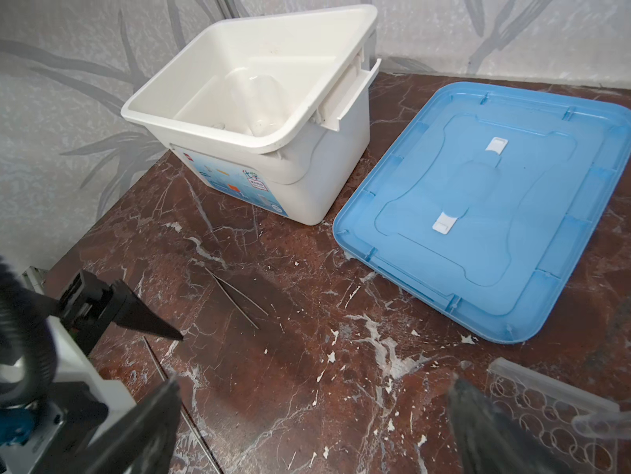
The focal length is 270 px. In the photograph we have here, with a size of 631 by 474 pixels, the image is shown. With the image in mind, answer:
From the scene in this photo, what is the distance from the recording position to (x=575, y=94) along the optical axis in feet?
1.270

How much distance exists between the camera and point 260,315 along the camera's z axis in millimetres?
355

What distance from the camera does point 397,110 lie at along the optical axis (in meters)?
0.479

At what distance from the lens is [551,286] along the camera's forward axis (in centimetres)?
27.3

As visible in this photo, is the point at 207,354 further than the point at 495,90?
No

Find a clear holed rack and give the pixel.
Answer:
[549,406]

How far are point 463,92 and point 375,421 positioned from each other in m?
0.467

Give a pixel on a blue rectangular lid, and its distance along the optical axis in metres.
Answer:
[487,213], 0.329 metres

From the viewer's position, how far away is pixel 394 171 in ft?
1.317

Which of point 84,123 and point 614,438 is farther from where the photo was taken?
point 84,123

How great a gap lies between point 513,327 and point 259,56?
0.517 metres

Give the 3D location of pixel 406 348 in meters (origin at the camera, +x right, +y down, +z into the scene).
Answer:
(0.096, 0.112, 0.286)

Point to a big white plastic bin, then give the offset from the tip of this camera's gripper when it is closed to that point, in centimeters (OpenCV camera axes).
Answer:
[311, 193], offset (-0.3, -10.3, 24.8)

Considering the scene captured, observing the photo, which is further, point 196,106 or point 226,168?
point 196,106

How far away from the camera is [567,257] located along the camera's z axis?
28.1 cm

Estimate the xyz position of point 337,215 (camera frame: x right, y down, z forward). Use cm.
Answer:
(3.0, -2.7, 37.6)

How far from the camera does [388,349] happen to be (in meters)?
0.291

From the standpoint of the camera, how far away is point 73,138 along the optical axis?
0.556 metres

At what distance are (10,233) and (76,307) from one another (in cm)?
55.9

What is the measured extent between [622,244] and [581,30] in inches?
11.93
